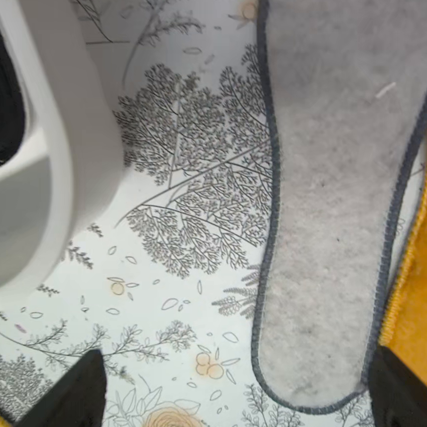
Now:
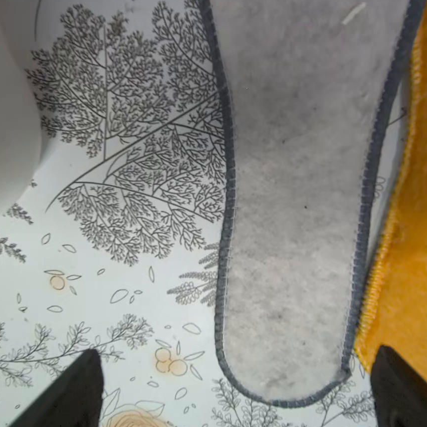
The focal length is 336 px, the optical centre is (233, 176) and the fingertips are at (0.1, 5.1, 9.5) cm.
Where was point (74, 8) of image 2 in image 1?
[156, 66]
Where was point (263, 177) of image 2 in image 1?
[303, 212]
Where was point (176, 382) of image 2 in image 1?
[212, 384]
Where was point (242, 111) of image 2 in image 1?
[289, 158]
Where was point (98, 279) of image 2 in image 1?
[153, 287]
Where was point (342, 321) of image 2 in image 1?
[363, 340]
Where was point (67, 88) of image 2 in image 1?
[144, 128]
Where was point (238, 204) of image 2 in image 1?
[280, 233]
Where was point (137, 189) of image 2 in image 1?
[194, 214]
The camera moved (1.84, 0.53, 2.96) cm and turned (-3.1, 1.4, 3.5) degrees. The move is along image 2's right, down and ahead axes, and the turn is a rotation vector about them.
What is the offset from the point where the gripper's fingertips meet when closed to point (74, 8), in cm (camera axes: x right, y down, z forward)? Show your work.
Match in image 1: (156, 66)
Lens distortion: small
Corrected for the turn = (156, 66) rotated by (3.1, -1.4, -3.5) degrees = (138, 50)
Shift in x = 138 − 74 = 64 px
Pixels from centre = 138 − 233 = -95 px
Depth = (focal length × move right − pixels from centre × move ahead) ÷ shift = (336 × 1.84 − (-95) × 2.96) ÷ 64 = (618.24 − (-281.2)) ÷ 64 = 899.44 ÷ 64 = 14.1 cm
Right of the camera ≈ -6.7 cm
Down from the camera ≈ -6.5 cm
From the fingertips = (right, down, depth) − fingertips = (-6.7, -6.5, 14.1) − (0.1, 5.1, 9.5) = (-6.8, -11.6, 4.6) cm
Would the fingertips close on that exact spot? no
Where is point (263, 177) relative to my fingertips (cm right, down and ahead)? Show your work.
Match in image 1: (303, 212)
Lens distortion: small
Corrected for the turn = (303, 212) rotated by (3.1, -1.4, -3.5) degrees = (296, 190)
Shift in x = 296 − 263 = 33 px
Pixels from centre = 296 − 233 = 63 px
Depth = (focal length × move right − pixels from centre × move ahead) ÷ shift = (336 × 1.84 − 63 × 2.96) ÷ 33 = (618.24 − 186.48) ÷ 33 = 431.76 ÷ 33 = 13.1 cm
Right of the camera = (x − centre x) × depth ÷ focal length = (263 − 233) × 13.1 ÷ 336 = 1.2 cm
Down from the camera = (y − centre y) × depth ÷ focal length = (177 − 176) × 13.1 ÷ 336 = 0.0 cm
From the fingertips = (right, down, depth) − fingertips = (1.2, 0.0, 13.1) − (0.1, 5.1, 9.5) = (1.1, -5.1, 3.6) cm
Would the fingertips close on that exact spot? no
